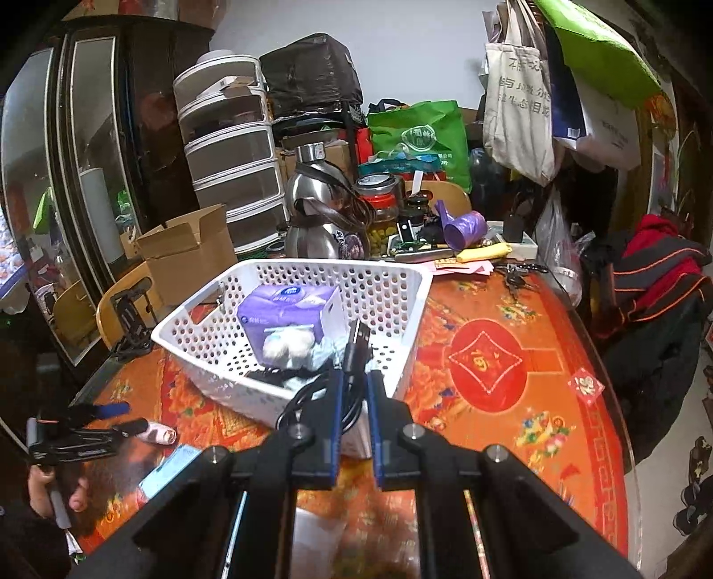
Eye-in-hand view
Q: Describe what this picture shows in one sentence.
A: A black gripper reaches over a cluttered table with a red and orange patterned cover, where a white basket holds a purple pack and other items, with bags, boxes and drawers behind it.
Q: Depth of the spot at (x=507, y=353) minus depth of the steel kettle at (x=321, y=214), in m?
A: -0.099
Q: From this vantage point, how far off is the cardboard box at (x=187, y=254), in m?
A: 0.499
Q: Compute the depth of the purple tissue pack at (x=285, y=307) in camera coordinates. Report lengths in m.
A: 0.308
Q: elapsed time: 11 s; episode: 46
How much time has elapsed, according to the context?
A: The elapsed time is 11 seconds.
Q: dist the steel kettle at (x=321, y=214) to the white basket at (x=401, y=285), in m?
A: 0.198
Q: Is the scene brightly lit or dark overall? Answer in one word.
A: Bright
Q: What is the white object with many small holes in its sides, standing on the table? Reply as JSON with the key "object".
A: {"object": "plastic basket"}
